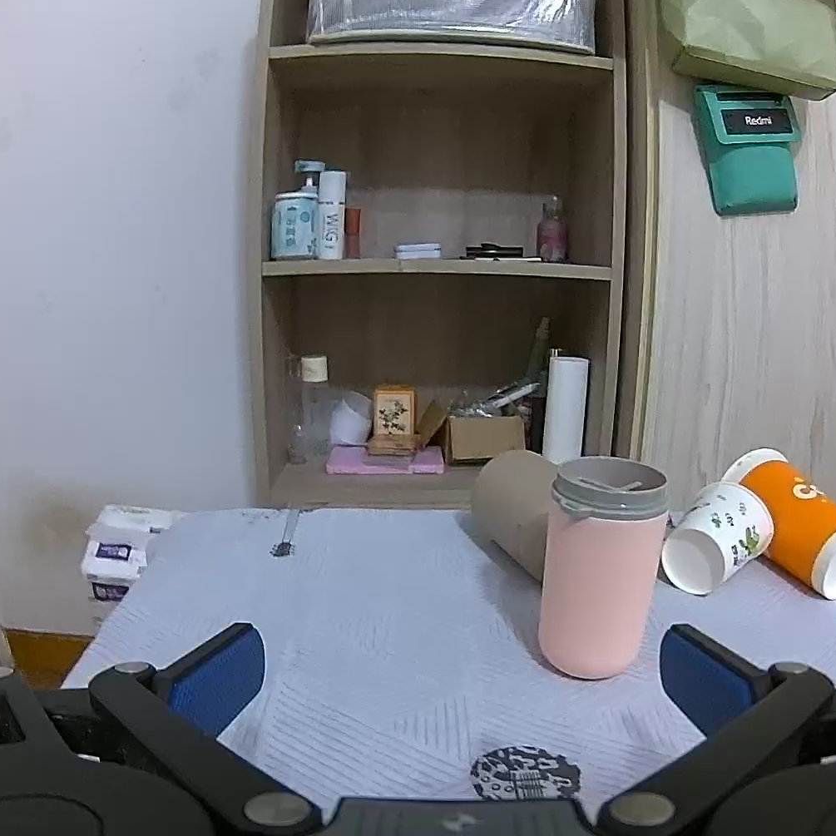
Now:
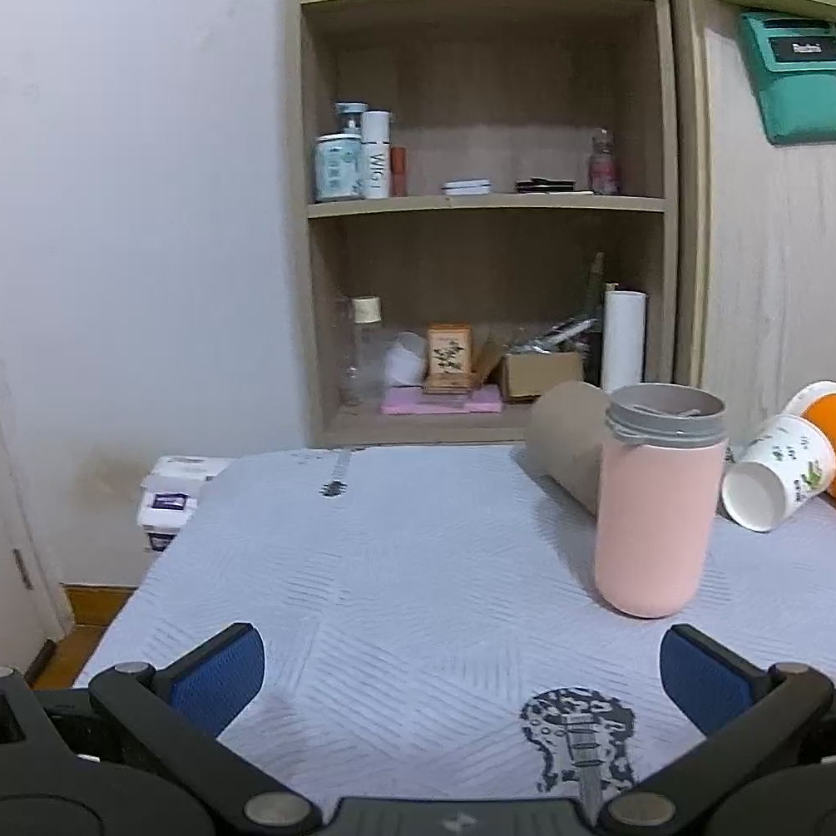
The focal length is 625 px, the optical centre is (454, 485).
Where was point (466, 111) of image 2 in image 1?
[421, 173]
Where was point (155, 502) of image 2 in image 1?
[99, 551]
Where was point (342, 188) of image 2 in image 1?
[297, 247]
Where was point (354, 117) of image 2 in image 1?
[312, 176]
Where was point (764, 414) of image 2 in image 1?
[704, 480]
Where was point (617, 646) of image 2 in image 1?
[562, 707]
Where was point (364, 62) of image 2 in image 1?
[326, 120]
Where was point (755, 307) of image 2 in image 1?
[697, 374]
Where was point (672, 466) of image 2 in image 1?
[615, 537]
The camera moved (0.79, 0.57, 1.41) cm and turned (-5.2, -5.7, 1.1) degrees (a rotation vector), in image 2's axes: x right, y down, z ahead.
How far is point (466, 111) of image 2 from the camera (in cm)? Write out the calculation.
Match in image 1: (421, 173)
Lens distortion: too large to triangulate
Depth ≈ 90.2 cm
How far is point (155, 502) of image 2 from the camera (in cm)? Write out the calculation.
Match in image 1: (99, 551)
Lens distortion: too large to triangulate
Depth ≈ 96.6 cm
